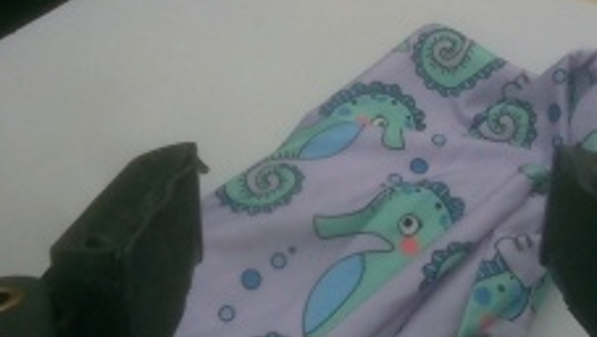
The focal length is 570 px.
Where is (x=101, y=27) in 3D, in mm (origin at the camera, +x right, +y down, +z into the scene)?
(-159, -114, 463)

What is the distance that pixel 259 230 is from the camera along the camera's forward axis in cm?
24.2

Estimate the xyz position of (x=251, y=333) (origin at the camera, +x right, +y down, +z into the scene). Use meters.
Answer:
(-0.018, 0.065, 0.229)

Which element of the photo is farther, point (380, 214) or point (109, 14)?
point (109, 14)

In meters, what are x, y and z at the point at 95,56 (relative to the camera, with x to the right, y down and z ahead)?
(-0.152, -0.085, 0.433)

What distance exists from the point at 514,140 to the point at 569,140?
26 millimetres

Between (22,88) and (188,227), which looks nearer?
(188,227)

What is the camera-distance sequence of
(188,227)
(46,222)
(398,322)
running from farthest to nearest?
(46,222)
(398,322)
(188,227)

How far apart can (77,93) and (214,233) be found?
0.22 metres

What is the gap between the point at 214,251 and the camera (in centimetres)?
24.1

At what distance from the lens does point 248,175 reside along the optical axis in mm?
265

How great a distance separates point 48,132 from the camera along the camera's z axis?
1.249 ft

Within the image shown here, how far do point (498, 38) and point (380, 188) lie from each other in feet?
0.53

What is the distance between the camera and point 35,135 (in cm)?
38.2

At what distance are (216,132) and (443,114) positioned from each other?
135 mm

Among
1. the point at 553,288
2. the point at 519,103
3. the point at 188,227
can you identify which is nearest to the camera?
the point at 188,227

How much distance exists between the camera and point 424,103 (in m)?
0.30

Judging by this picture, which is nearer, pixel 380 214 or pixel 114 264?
pixel 114 264

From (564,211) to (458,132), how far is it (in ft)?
0.69

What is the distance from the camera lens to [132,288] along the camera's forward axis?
0.07m

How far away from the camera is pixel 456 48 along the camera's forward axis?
301 millimetres

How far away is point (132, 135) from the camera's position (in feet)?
1.19

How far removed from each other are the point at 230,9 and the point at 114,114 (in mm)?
129
